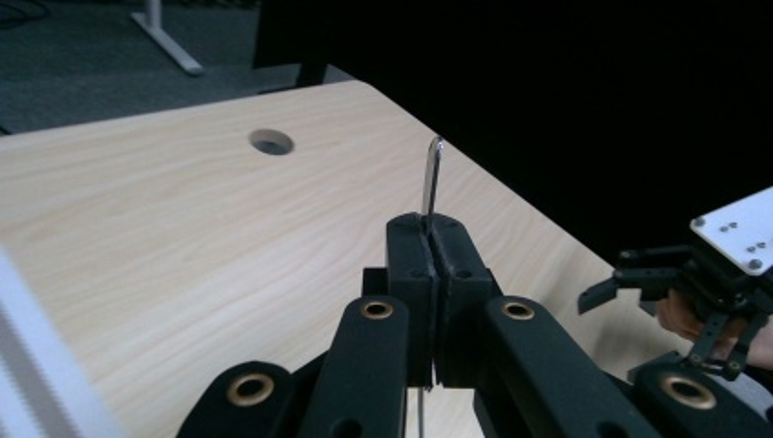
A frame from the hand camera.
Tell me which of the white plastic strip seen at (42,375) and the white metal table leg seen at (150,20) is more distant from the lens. The white metal table leg
